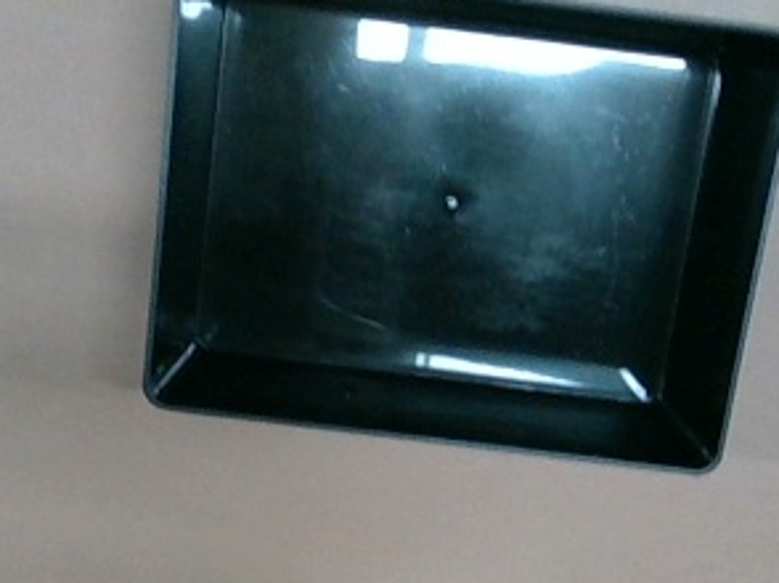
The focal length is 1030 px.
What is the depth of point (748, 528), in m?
0.67
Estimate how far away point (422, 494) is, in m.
0.68
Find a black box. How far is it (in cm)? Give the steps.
Location: (189, 197)
Edge pixels: (162, 179), (758, 256)
Apparent size = sqrt((758 - 162)^2 + (256 - 179)^2) = 601 px
Physical size ≈ 33.3 cm
Depth = focal length * physical size / apparent size = 1030 * 33.3 / 601 = 57.1 cm
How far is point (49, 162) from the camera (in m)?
0.64
